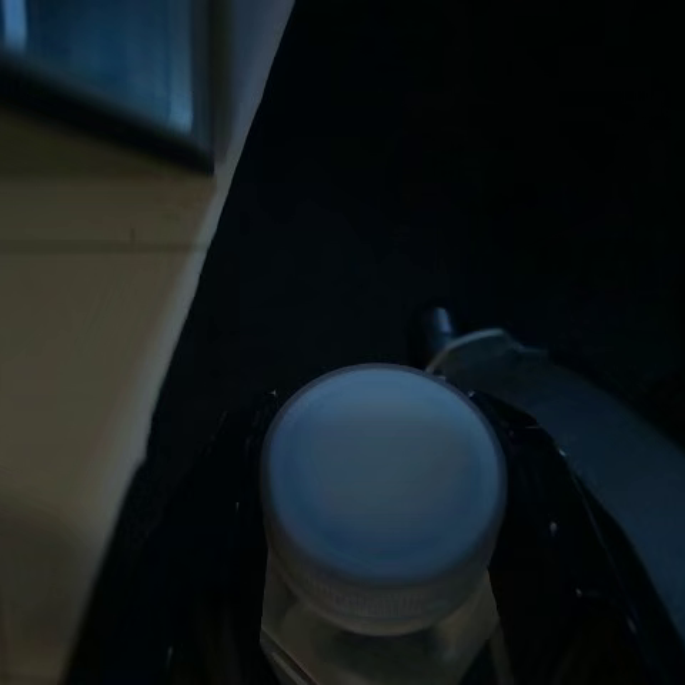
Before the grasp: does the white cap at (386, 493) fit within a 50mm grip aperture? Reply YES or NO. -> YES
How much distance separates the camera from the white cap at (386, 493)? In mm, please. A rough figure will do. -> Looking through the camera, the white cap at (386, 493) is about 76mm away.
